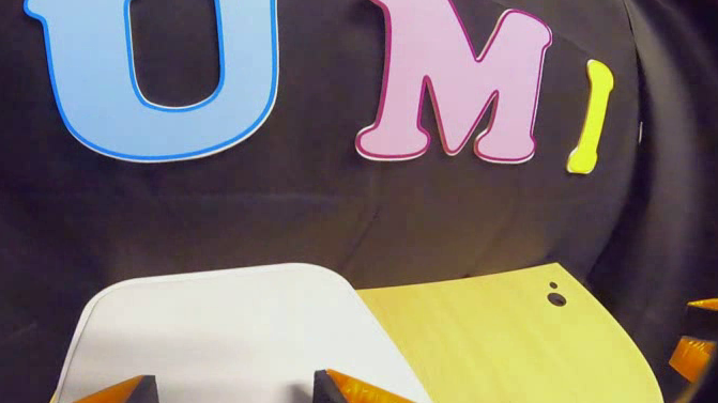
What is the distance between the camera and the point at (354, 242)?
60.1cm.
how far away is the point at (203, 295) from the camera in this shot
23.2cm.
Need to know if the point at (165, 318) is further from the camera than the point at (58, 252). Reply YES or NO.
NO.
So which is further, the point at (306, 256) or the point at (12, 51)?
The point at (306, 256).
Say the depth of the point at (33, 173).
31.3cm.
